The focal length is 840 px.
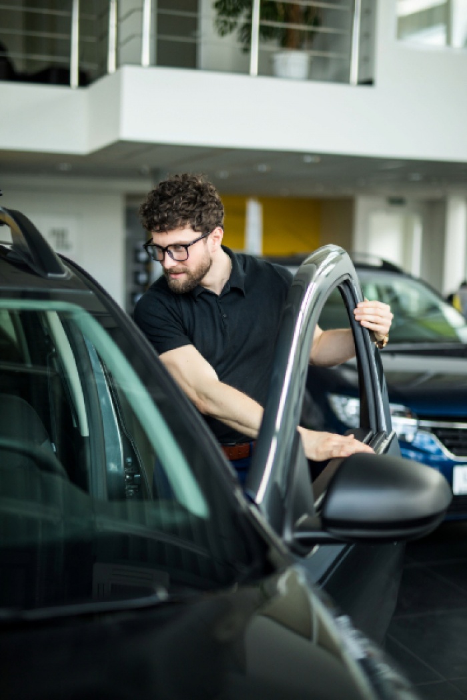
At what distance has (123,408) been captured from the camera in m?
1.69

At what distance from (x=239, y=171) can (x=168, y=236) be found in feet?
36.1

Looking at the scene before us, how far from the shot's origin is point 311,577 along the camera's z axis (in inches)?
55.8

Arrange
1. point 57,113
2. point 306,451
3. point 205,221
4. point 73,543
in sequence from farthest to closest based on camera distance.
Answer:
point 57,113 > point 205,221 > point 306,451 > point 73,543

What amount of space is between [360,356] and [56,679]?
1320mm

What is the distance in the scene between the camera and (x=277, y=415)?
1.40 metres

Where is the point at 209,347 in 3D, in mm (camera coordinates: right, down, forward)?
(-69, -7, 2428)

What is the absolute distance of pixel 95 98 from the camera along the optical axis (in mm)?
9672

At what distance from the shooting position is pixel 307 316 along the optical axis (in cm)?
154

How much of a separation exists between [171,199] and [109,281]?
13.5 metres

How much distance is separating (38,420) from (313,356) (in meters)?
0.95

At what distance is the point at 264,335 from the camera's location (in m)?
2.46

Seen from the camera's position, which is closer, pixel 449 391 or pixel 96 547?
pixel 96 547

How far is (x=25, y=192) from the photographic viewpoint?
1513cm

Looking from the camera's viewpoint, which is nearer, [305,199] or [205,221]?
[205,221]

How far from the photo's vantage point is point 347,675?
39.9 inches

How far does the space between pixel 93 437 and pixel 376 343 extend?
2.51 feet

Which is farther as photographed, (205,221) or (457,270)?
(457,270)

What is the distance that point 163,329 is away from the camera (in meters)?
2.33

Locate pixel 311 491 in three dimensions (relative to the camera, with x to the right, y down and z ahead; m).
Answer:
(0.14, 0.25, 1.47)

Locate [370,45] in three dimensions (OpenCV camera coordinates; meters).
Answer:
(1.64, -3.64, 10.00)

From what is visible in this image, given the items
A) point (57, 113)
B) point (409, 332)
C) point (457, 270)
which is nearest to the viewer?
point (409, 332)

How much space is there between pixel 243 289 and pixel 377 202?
52.3ft
